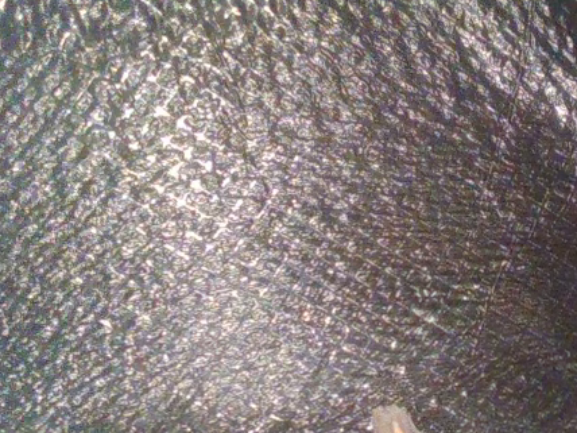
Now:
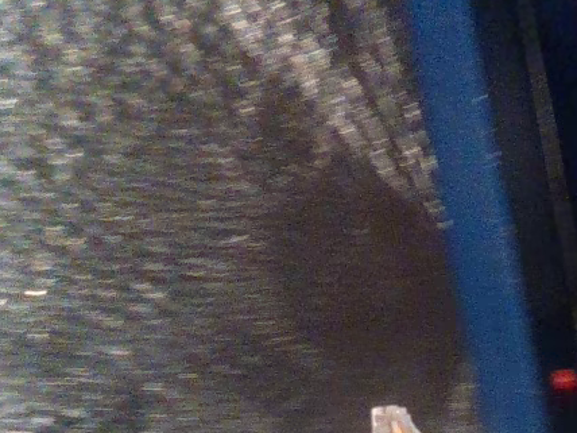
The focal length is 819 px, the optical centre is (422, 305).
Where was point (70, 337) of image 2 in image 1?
[356, 361]
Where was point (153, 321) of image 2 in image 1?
[428, 343]
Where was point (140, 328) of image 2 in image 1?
[416, 351]
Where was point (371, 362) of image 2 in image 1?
out of view
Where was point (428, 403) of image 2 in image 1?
out of view
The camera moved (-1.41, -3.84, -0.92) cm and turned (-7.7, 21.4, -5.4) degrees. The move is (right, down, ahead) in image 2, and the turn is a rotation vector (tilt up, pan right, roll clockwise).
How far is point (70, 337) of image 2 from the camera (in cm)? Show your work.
Same point in image 1: (356, 361)
Lens distortion: small
Without the rotation = (356, 361) rotated by (7.7, -21.4, 5.4) degrees = (22, 227)
Parallax in y = 227 − 337 = -110 px
Pixels from centre = 227 − 305 = -78 px
Depth = (focal length × move down − pixels from centre × move ahead) / parallax = (819 × (-3.84) − (-78) × (-0.92)) / (-110) = (-3144.96 − 71.76) / (-110) = -3216.72 / (-110) = 29.2 cm
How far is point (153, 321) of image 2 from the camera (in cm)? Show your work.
Same point in image 1: (428, 343)
Lens distortion: small
Without the rotation = (428, 343) rotated by (7.7, -21.4, 5.4) degrees = (109, 215)
Parallax in y = 215 − 321 = -106 px
Pixels from centre = 215 − 305 = -90 px
Depth = (focal length × move down − pixels from centre × move ahead) / parallax = (819 × (-3.84) − (-90) × (-0.92)) / (-106) = (-3144.96 − 82.8) / (-106) = -3227.76 / (-106) = 30.5 cm
